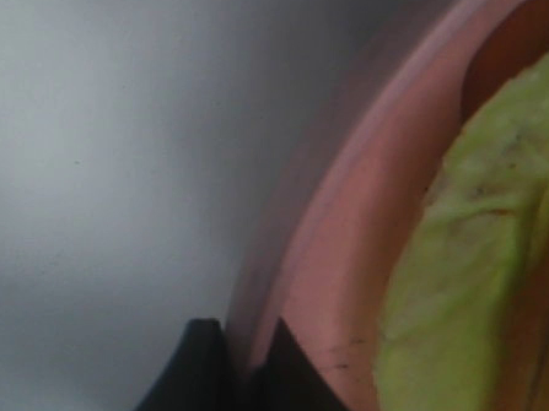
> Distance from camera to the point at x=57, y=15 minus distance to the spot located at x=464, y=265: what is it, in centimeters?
by 6.8 centimeters
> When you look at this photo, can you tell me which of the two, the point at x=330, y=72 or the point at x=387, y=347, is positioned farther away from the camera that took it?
Probably the point at x=330, y=72.
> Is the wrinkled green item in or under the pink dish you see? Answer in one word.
In
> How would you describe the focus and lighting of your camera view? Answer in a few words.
Blurry and dim
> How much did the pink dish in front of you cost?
I can't tell the dish's price from this photo.
